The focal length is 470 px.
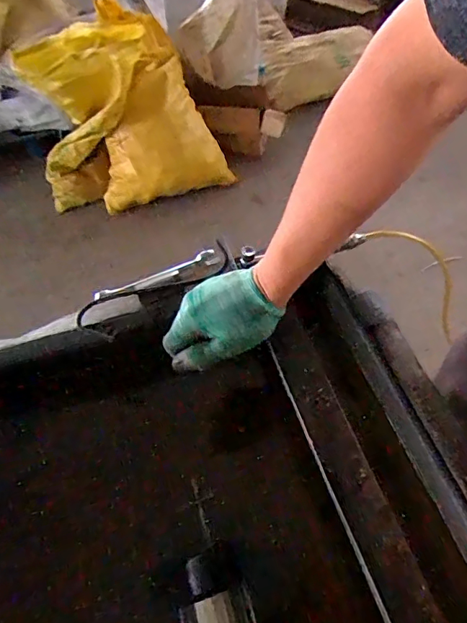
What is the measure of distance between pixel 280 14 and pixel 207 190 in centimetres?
129.7

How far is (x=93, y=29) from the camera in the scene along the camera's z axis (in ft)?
4.42

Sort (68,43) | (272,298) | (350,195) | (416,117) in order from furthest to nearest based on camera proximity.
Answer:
(68,43) > (272,298) > (350,195) > (416,117)

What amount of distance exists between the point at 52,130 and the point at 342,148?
5.527ft

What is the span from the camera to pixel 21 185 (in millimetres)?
1859

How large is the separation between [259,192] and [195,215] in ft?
0.94

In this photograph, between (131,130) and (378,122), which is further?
(131,130)

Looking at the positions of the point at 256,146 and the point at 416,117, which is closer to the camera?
the point at 416,117

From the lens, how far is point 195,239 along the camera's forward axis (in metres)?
1.96

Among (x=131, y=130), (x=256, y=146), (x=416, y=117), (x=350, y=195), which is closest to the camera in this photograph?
(x=416, y=117)

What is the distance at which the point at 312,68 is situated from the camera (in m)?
2.02

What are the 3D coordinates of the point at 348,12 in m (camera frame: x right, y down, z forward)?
(0.530, -1.372, 2.129)

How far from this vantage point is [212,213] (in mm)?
1892

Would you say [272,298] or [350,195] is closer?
[350,195]

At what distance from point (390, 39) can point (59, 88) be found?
1351 millimetres

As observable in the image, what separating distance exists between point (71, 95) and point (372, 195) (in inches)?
54.21

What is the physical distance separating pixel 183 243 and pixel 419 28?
1.67m

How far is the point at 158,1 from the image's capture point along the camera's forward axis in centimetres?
199.9

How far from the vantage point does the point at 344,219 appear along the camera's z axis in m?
0.43

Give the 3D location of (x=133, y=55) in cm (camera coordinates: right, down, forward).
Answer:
(-29.0, -75.2, 139.8)

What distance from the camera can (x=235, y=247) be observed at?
1.98 m

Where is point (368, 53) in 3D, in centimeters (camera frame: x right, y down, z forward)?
(10.3, -19.6, 35.3)

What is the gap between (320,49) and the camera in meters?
2.04
